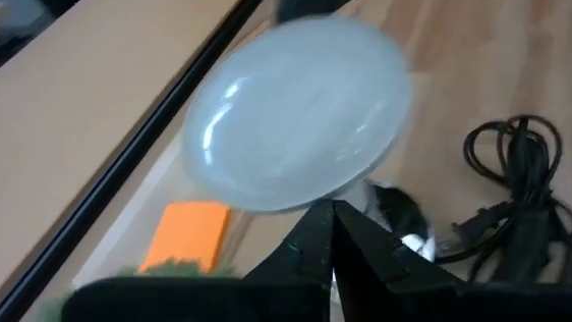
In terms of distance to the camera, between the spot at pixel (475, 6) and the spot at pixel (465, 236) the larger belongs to the spot at pixel (475, 6).
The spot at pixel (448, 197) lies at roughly 24.7cm from the camera.
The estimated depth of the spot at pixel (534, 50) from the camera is 29.5cm.
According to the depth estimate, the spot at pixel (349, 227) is 8.1cm from the camera.
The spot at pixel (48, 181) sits 46.7cm from the camera.
